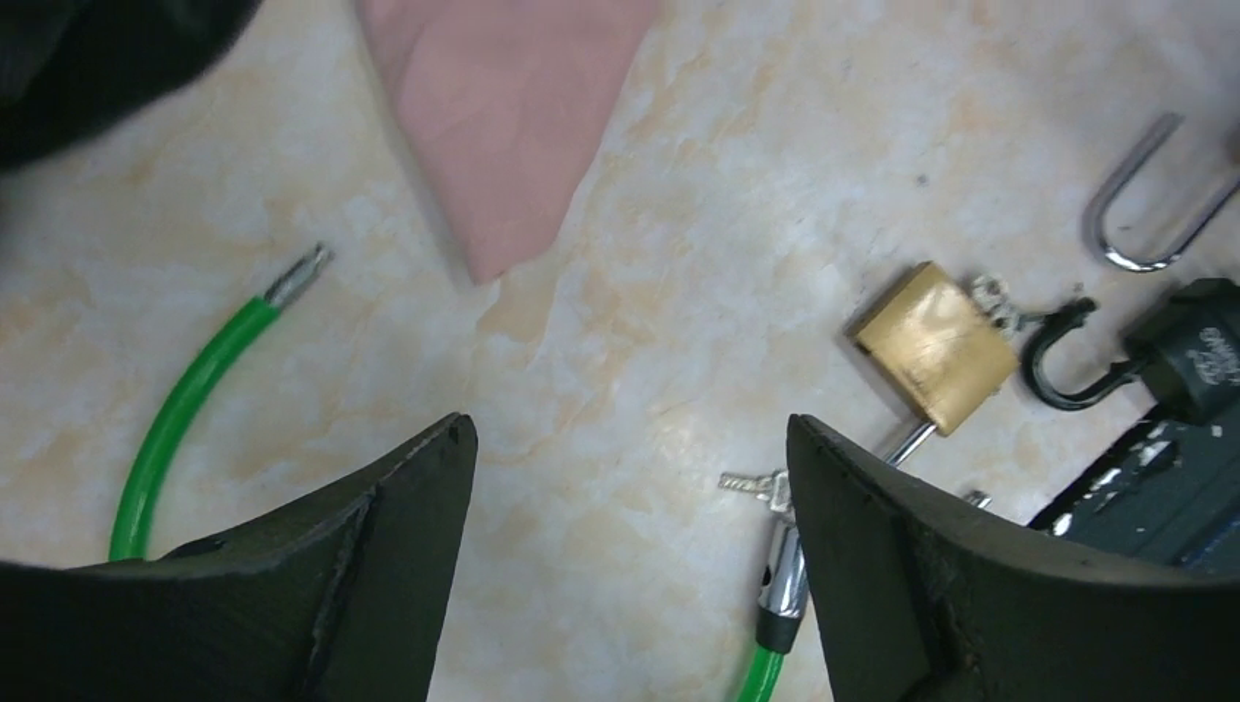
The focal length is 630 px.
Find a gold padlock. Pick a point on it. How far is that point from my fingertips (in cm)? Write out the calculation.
Where the fingertips would meet: at (630, 433), depth: about 14.9 cm
Gold padlock: at (936, 347), depth: about 28.4 cm
Ahead = object depth - fingertip depth = 28.4 - 14.9 = 13.5 cm
Right of the fingertips: about 13.8 cm
Down from the fingertips: about -2.1 cm
Distance = sqrt(ahead^2 + right^2 + down^2) = sqrt(13.5^2 + 13.8^2 + (-2.1)^2) = 19.4 cm
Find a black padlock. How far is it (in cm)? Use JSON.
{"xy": [1182, 347], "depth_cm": 28.9}
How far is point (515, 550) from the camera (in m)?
0.29
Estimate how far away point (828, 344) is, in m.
0.30
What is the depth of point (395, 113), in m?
0.26
